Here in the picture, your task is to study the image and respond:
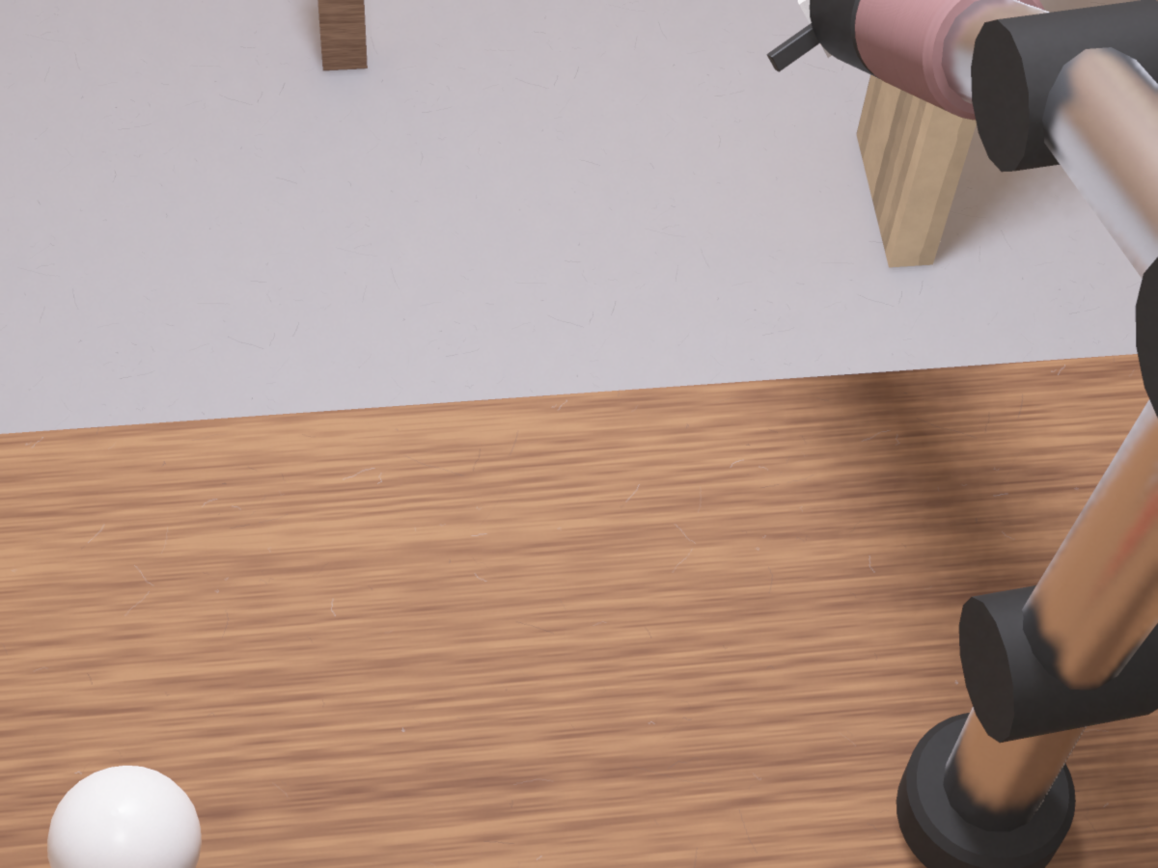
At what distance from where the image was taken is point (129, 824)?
922 mm

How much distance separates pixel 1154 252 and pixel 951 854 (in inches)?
14.56

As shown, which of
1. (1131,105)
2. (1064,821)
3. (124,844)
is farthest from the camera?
(1064,821)

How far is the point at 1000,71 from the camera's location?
0.83 m

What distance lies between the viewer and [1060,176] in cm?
239.4

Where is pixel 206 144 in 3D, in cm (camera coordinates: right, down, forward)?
(-40.8, -31.8, 235.8)

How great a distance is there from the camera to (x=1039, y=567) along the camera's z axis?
1090 mm

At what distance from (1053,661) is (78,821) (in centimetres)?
41.6

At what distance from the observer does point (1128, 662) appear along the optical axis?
2.786ft

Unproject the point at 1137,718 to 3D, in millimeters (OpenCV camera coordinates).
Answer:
(271, 139, 1046)

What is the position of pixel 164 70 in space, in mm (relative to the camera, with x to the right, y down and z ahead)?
(-465, -407, 2413)

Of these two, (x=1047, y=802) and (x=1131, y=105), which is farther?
(x=1047, y=802)

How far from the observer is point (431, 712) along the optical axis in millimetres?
1029

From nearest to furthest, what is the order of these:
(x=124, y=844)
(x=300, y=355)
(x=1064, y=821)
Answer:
(x=124, y=844), (x=1064, y=821), (x=300, y=355)

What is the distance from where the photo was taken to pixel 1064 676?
840mm

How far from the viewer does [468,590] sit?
106.6 centimetres

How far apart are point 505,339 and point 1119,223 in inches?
60.32

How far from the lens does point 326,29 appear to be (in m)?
2.36

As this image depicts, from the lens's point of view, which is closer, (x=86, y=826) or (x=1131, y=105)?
(x=1131, y=105)

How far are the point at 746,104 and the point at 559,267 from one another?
1.044 feet

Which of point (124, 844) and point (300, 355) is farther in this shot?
point (300, 355)

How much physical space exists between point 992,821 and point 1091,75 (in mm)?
350

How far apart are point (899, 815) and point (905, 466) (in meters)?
0.20
